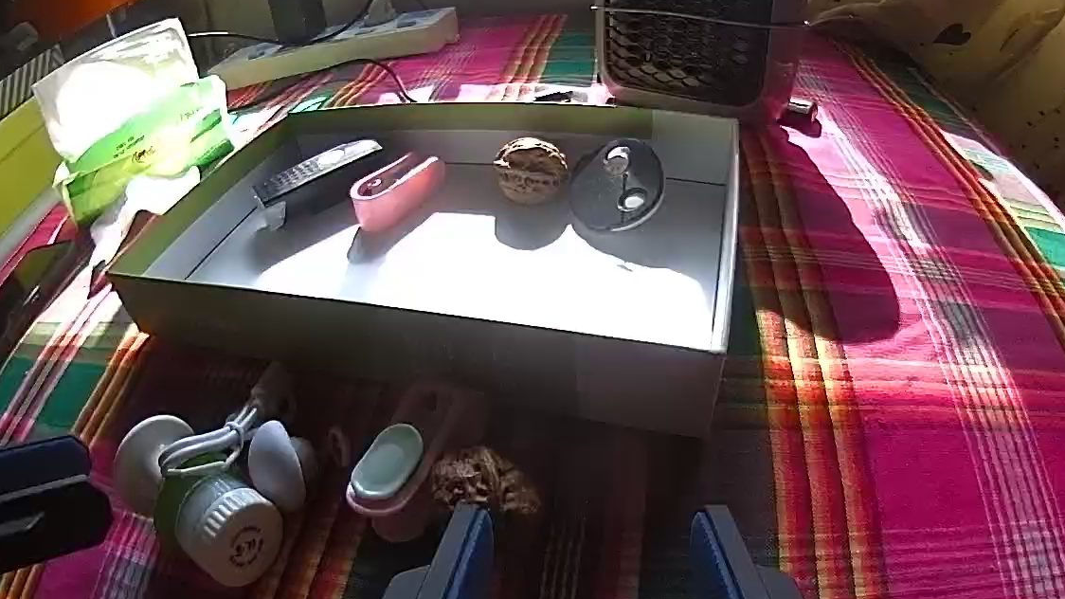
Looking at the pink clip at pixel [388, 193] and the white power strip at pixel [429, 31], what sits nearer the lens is the pink clip.
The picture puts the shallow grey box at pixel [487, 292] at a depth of 20.9 centimeters.
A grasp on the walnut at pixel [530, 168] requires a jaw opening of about 3.0 centimeters.
